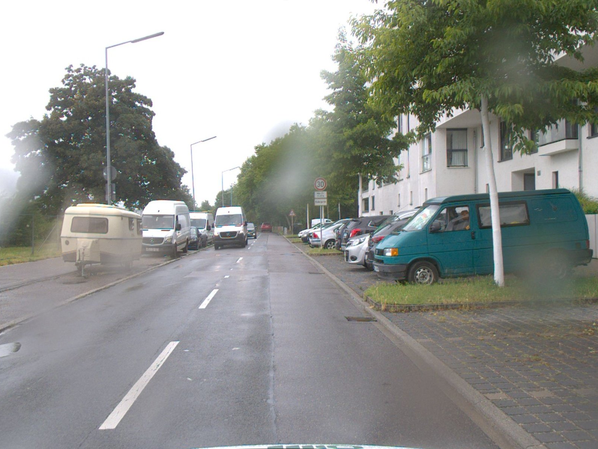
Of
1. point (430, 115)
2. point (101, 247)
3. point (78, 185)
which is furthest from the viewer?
point (78, 185)

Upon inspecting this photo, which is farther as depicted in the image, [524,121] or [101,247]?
[101,247]

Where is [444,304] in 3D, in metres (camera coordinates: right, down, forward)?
(2.47, 1.29, 10.31)

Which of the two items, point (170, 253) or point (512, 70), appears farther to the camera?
point (170, 253)

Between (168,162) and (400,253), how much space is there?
51954 mm

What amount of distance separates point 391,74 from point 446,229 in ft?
11.5

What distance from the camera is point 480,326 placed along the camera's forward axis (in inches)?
332

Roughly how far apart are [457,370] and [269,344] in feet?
7.74

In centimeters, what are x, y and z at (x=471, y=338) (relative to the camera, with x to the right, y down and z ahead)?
(218, 137, 771)

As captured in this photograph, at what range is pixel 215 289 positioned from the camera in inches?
529

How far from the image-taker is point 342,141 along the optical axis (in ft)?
90.0

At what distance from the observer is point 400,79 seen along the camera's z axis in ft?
37.4

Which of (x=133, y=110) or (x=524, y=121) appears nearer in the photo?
(x=524, y=121)

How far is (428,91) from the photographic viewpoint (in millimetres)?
11362

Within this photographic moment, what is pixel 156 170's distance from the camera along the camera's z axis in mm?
60570

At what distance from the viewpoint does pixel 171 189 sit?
229ft

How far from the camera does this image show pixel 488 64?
10.4 m

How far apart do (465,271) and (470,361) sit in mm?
6753

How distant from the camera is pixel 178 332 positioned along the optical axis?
8.29m

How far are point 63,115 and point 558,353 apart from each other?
215ft

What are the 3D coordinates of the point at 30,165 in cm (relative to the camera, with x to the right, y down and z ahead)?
(-2655, -555, 5885)

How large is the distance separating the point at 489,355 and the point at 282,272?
37.7 ft

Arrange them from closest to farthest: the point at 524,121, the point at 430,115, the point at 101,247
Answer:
the point at 524,121
the point at 430,115
the point at 101,247
